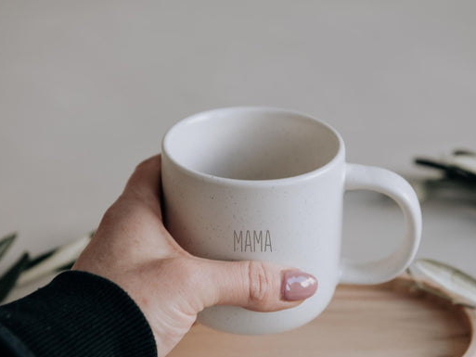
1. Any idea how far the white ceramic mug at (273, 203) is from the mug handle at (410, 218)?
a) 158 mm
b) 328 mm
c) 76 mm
c) 76 mm
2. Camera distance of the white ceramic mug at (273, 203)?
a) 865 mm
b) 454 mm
b) 454 mm
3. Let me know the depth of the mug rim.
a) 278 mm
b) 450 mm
b) 450 mm
